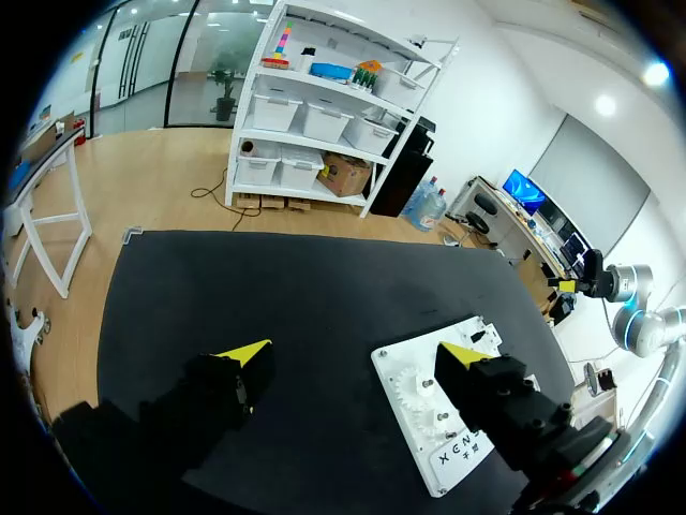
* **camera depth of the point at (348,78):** 106 cm.
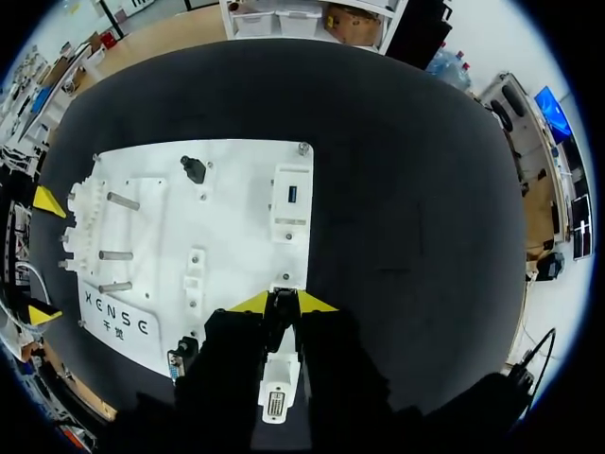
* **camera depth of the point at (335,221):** 17 cm.
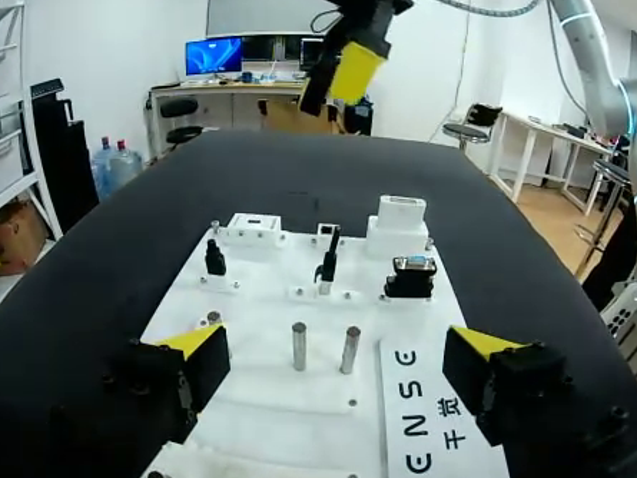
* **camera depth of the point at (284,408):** 16 cm.
